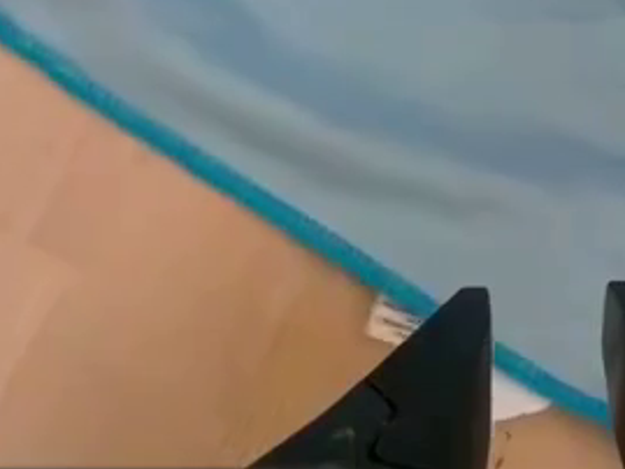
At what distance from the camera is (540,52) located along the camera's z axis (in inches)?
7.53

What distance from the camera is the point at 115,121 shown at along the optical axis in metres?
0.180

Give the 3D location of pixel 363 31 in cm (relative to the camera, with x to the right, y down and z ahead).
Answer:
(1.3, -5.1, 18.7)

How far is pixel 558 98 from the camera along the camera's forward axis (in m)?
0.190

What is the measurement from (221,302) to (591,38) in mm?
118

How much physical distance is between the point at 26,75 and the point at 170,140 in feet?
0.110

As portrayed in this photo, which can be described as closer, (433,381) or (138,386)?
(433,381)

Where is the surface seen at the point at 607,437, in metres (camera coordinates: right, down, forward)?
(0.073, 0.051, 0.180)

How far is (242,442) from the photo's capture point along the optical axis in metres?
0.174

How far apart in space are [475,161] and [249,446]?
85 millimetres

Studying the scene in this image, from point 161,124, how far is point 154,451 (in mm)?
72

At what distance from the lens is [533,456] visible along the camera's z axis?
7.00 inches

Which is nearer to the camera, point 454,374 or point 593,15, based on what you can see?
point 454,374

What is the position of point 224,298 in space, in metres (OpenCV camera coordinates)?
(-0.019, 0.014, 0.177)

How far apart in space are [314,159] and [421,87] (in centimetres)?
3.3

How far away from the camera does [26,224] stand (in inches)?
6.92

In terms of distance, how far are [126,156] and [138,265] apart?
25 millimetres

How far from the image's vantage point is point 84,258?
0.176 meters

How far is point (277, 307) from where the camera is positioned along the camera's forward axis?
178mm

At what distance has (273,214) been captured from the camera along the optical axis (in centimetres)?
18.0
